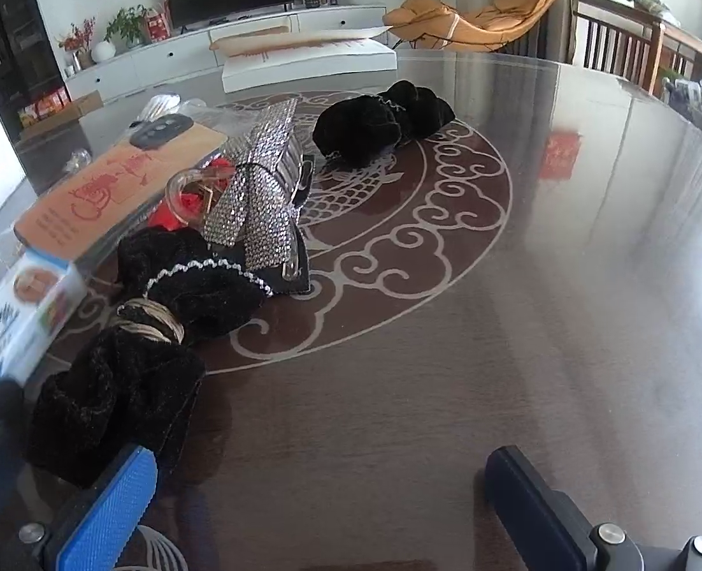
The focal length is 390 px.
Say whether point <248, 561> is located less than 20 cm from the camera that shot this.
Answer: yes
